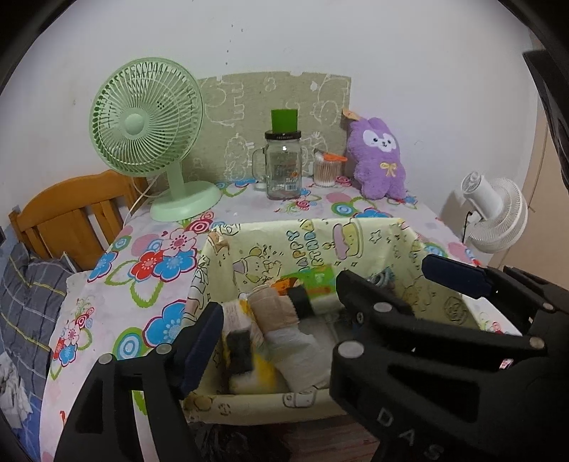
Question: camera to point <415, 263> distance pls
A) 273 millimetres
B) 114 millimetres
C) 176 millimetres
D) 74 millimetres
Answer: C

Question: camera to the beige roll at <272, 306> distance pls
A) 164 millimetres
B) 243 millimetres
C) 533 millimetres
D) 360 millimetres
Answer: A

Question: camera to point <341, 226> distance pls
A) 102 millimetres
B) 201 millimetres
Answer: B

Question: camera to the white pack at <302, 352> distance pls
A) 143 millimetres
B) 575 millimetres
C) 286 millimetres
Answer: A

Question: camera to point <208, 264> distance pls
A) 97 millimetres
B) 273 millimetres
C) 163 millimetres
Answer: C

